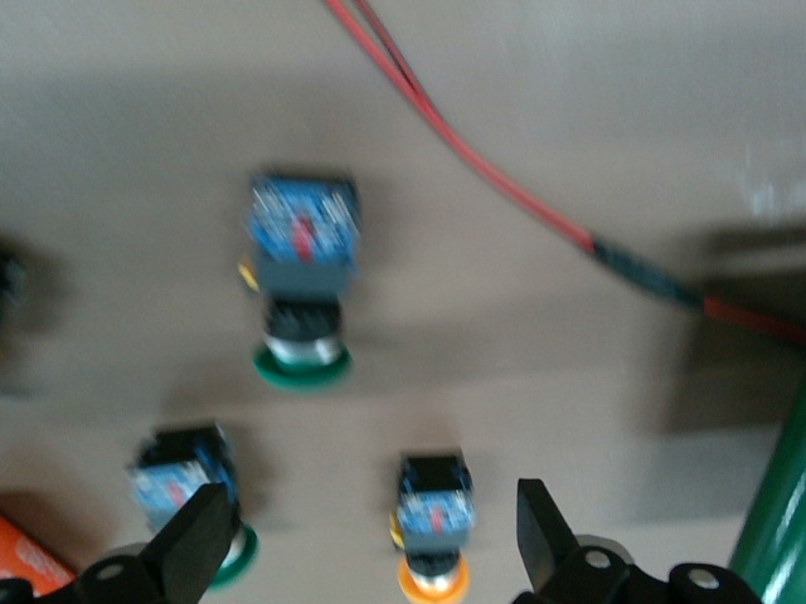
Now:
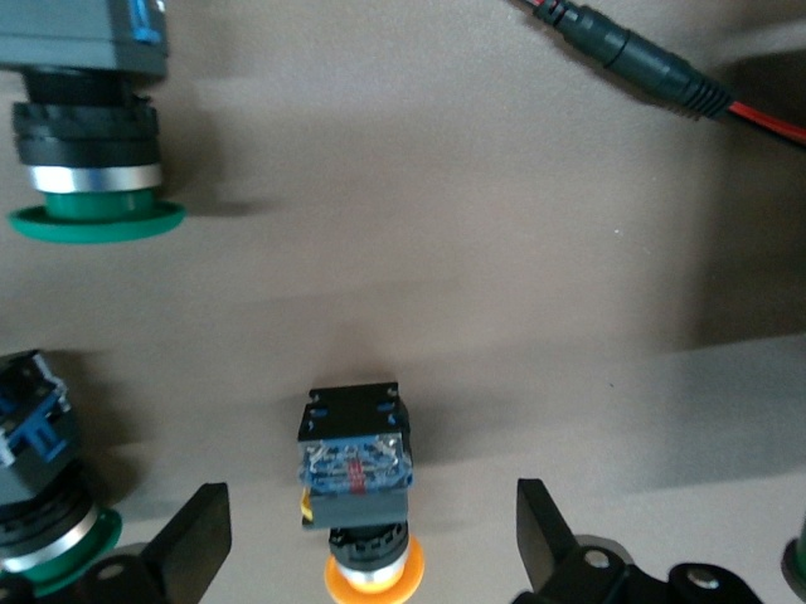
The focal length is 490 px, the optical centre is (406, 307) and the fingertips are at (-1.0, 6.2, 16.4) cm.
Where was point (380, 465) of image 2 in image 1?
[454, 512]
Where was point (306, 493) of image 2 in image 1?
[396, 524]
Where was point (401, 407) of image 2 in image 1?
[467, 473]
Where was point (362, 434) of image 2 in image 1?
[442, 489]
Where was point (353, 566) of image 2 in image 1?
[420, 572]
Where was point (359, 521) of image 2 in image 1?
[435, 548]
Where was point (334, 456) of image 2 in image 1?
[423, 503]
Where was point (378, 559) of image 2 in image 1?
[437, 569]
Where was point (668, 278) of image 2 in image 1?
[651, 395]
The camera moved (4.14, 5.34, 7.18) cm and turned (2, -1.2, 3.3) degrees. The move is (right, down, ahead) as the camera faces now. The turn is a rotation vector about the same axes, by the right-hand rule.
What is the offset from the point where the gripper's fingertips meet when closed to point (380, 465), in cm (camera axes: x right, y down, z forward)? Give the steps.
Same point in image 1: (454, 512)
Lens distortion: small
Corrected for the turn = (454, 512) rotated by (-2, 1.2, -3.3) degrees = (478, 529)
Shift in x = 478 - 380 = 98 px
Pixels from centre = 478 - 406 = 72 px
Depth = (focal length · move right - pixels from centre · move ahead) / shift = (490 · 4.14 - 72 · 7.18) / 98 = (2028.6 - 516.96) / 98 = 1511.64 / 98 = 15.4 cm
Right of the camera = (x - centre x) · depth / focal length = (380 - 406) · 15.4 / 490 = -0.8 cm
Down from the camera = (y - centre y) · depth / focal length = (465 - 307) · 15.4 / 490 = 5.0 cm
Offset = (right, down, depth) - fingertips = (-0.8, 5.0, 15.4) - (-1.0, 6.2, 16.4) = (0.2, -1.2, -1.0) cm
If I closed now, would that point be between the fingertips? maybe
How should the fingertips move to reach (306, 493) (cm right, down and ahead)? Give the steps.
Same point in image 1: (396, 524)
Lens distortion: small
Corrected for the turn = (396, 524) rotated by (-2, 1.2, -3.3) degrees = (419, 545)
Shift in x = 419 - 306 = 113 px
Pixels from centre = 419 - 406 = 13 px
Depth = (focal length · move right - pixels from centre · move ahead) / shift = (490 · 4.14 - 13 · 7.18) / 113 = (2028.6 - 93.34) / 113 = 1935.26 / 113 = 17.1 cm
Right of the camera = (x - centre x) · depth / focal length = (306 - 406) · 17.1 / 490 = -3.5 cm
Down from the camera = (y - centre y) · depth / focal length = (493 - 307) · 17.1 / 490 = 6.5 cm
Offset = (right, down, depth) - fingertips = (-3.5, 6.5, 17.1) - (-1.0, 6.2, 16.4) = (-2.5, 0.3, 0.7) cm
If I closed now, would that point be between the fingertips? maybe
